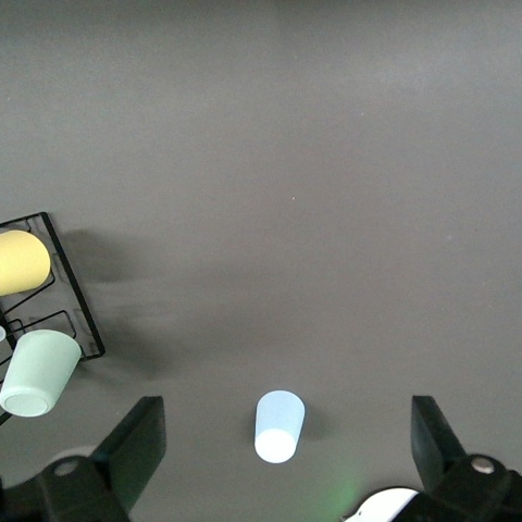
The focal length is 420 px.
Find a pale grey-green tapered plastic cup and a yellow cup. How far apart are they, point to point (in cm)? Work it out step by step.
Pale grey-green tapered plastic cup: pixel (47, 353), depth ≈ 51.8 cm
Yellow cup: pixel (5, 263), depth ≈ 46.5 cm
Difference across the image ≈ 11.3 cm
Depth difference = 51.8 - 46.5 = 5.3 cm
Distance = √(difference across the image² + depth difference²) = √(11.3² + 5.3²) = 12.5 cm
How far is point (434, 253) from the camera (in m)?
0.590
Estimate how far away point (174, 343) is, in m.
0.638
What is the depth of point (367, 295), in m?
0.610
